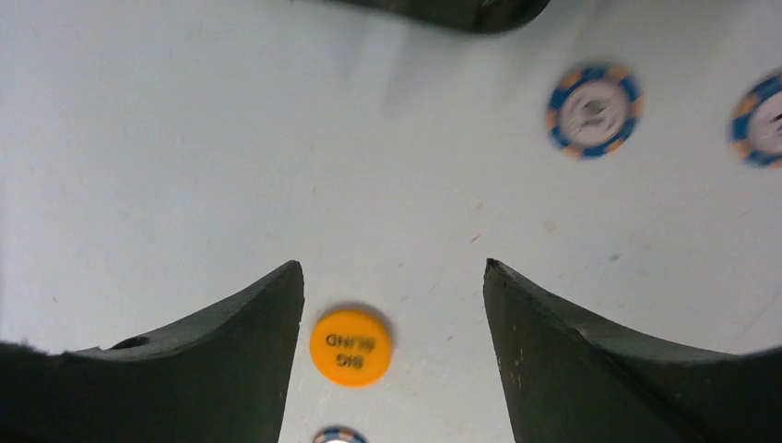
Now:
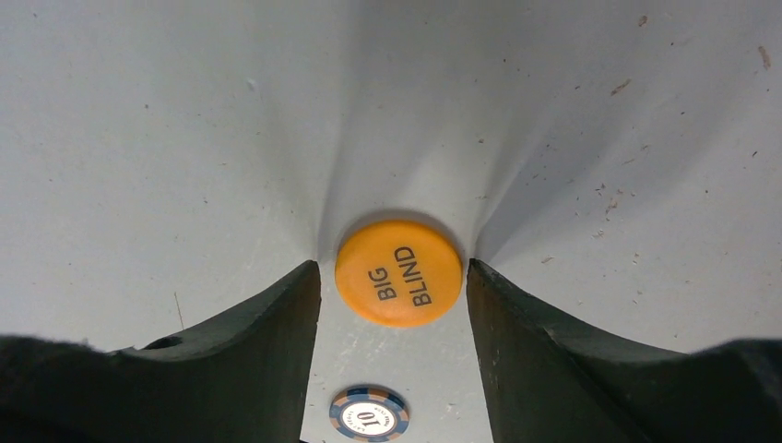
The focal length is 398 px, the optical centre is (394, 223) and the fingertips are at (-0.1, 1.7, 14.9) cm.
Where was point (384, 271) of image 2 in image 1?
[342, 346]
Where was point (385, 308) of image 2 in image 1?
[344, 372]
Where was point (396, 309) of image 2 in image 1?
[351, 373]
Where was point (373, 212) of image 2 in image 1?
[334, 304]
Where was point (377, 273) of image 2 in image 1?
[337, 347]
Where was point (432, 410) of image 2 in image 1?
out of view
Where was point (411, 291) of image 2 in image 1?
[361, 360]
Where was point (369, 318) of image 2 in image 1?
[334, 379]
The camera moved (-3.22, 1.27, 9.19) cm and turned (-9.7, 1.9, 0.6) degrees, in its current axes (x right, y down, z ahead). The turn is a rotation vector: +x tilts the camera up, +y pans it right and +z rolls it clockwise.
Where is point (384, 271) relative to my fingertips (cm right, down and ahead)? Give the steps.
Same point in image 1: (342, 346)
Lens distortion: small
Without the rotation = (342, 346) rotated by (9.7, -1.9, -0.6) degrees = (332, 276)
Parallax in x = 332 - 384 = -52 px
Pixels from centre = 332 - 394 = -62 px
Depth = (focal length × move right - pixels from centre × move ahead) / parallax = (398 × (-3.22) - (-62) × 9.19) / (-52) = (-1281.56 - (-569.78)) / (-52) = -711.78 / (-52) = 13.7 cm
Right of the camera = (x - centre x) × depth / focal length = (384 - 394) × 13.7 / 398 = -0.3 cm
Down from the camera = (y - centre y) × depth / focal length = (271 - 223) × 13.7 / 398 = 1.7 cm
From the fingertips = (right, down, depth) - fingertips = (-0.3, 1.7, 13.7) - (-0.1, 1.7, 14.9) = (-0.2, 0.0, -1.2) cm
Between the fingers? yes
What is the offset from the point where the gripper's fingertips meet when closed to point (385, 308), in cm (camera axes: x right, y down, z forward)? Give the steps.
Same point in image 1: (344, 372)
Lens distortion: small
Without the rotation = (344, 372) rotated by (9.7, -1.9, -0.6) degrees = (334, 300)
Parallax in x = 334 - 385 = -51 px
Pixels from centre = 334 - 394 = -60 px
Depth = (focal length × move right - pixels from centre × move ahead) / parallax = (398 × (-3.22) - (-60) × 9.19) / (-51) = (-1281.56 - (-551.4)) / (-51) = -730.16 / (-51) = 14.3 cm
Right of the camera = (x - centre x) × depth / focal length = (385 - 394) × 14.3 / 398 = -0.3 cm
Down from the camera = (y - centre y) × depth / focal length = (308 - 223) × 14.3 / 398 = 3.1 cm
From the fingertips = (right, down, depth) - fingertips = (-0.3, 3.1, 14.3) - (-0.1, 1.7, 14.9) = (-0.2, 1.4, -0.6) cm
Between the fingers? yes
